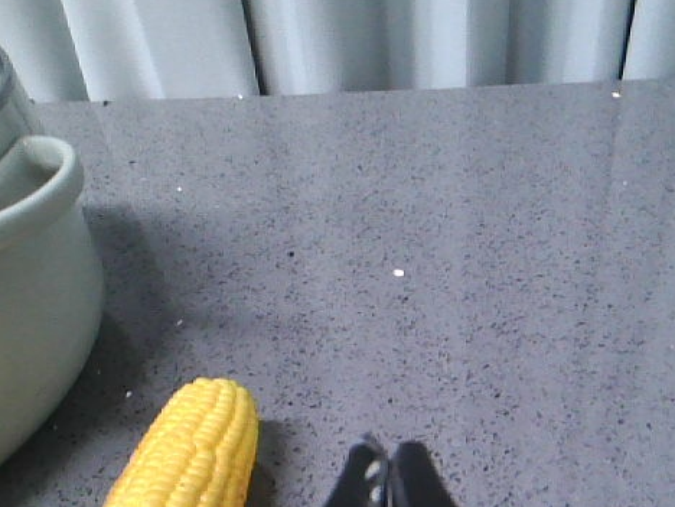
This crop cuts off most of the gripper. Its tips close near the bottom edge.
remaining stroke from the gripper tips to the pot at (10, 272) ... 6.0 in
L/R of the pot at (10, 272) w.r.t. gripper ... left
